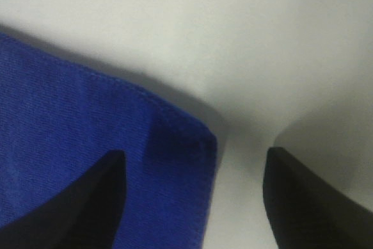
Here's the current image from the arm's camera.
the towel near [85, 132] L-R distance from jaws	1.9 inches to the left
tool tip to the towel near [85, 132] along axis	1.2 inches
